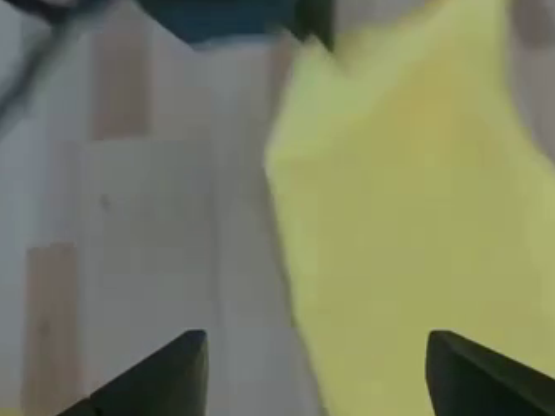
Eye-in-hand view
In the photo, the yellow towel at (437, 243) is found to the right of the gripper.
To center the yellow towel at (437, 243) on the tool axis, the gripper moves 4in to the right and 2in down.
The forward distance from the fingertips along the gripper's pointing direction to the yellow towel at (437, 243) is 9in.
